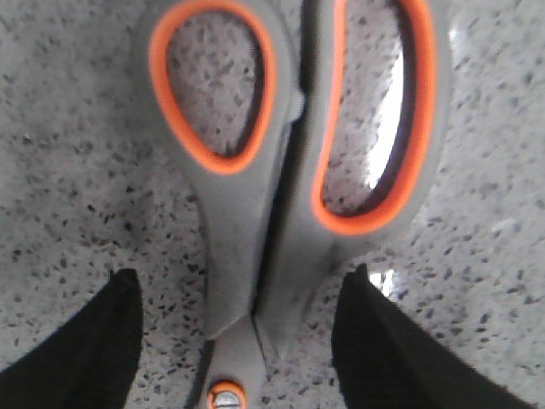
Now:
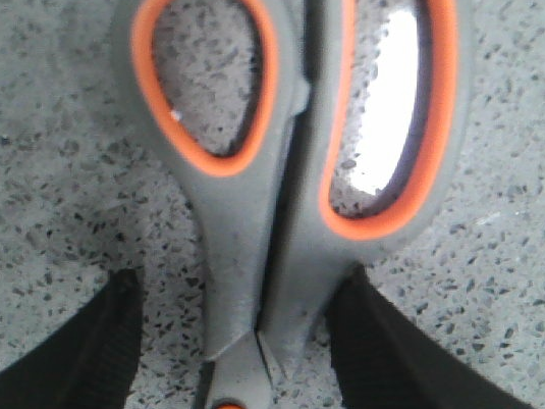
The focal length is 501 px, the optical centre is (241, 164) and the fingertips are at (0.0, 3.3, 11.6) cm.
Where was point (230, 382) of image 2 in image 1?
[228, 361]
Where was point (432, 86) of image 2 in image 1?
[415, 99]
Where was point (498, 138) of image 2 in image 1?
[470, 140]
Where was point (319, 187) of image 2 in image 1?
[312, 186]
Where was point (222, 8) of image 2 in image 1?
[219, 26]
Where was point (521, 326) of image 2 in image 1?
[496, 313]
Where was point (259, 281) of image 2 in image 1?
[256, 268]
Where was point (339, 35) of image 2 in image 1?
[331, 54]
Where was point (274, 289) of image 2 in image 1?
[269, 277]
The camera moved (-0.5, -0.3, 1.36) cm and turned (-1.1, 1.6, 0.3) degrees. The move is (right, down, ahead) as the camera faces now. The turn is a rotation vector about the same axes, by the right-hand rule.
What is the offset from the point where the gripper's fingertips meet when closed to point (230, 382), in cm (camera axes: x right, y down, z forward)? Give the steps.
Same point in image 1: (228, 361)
Lens distortion: small
With the camera's turn undone = (228, 361) rotated by (1.1, -1.6, -0.3) degrees = (215, 350)
Disparity in y = 350 - 382 = -32 px
Pixels from centre = 350 - 164 = 186 px
Depth = (focal length * move down - pixels from centre * move ahead) / disparity = (501 * (-0.3) - 186 * 1.36) / (-32) = (-150.3 - 252.96) / (-32) = -403.26 / (-32) = 12.6 cm
Right of the camera = (x - centre x) * depth / focal length = (230 - 241) * 12.6 / 501 = -0.3 cm
Down from the camera = (y - centre y) * depth / focal length = (382 - 164) * 12.6 / 501 = 5.5 cm
From the fingertips = (right, down, depth) - fingertips = (-0.3, 5.5, 12.6) - (0.0, 3.3, 11.6) = (-0.3, 2.2, 1.0) cm
Between the fingers? no
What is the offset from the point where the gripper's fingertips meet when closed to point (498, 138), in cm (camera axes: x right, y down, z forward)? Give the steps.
Same point in image 1: (470, 140)
Lens distortion: small
With the camera's turn undone = (470, 140) rotated by (1.1, -1.6, -0.3) degrees = (453, 130)
Disparity in x = 453 - 498 = -45 px
Pixels from centre = 453 - 241 = 212 px
Depth = (focal length * move right - pixels from centre * move ahead) / disparity = (501 * (-0.5) - 212 * 1.36) / (-45) = (-250.5 - 288.32) / (-45) = -538.82 / (-45) = 12.0 cm
Right of the camera = (x - centre x) * depth / focal length = (498 - 241) * 12.0 / 501 = 6.2 cm
Down from the camera = (y - centre y) * depth / focal length = (138 - 164) * 12.0 / 501 = -0.6 cm
From the fingertips = (right, down, depth) - fingertips = (6.2, -0.6, 12.0) - (0.0, 3.3, 11.6) = (6.2, -3.9, 0.4) cm
Between the fingers? no
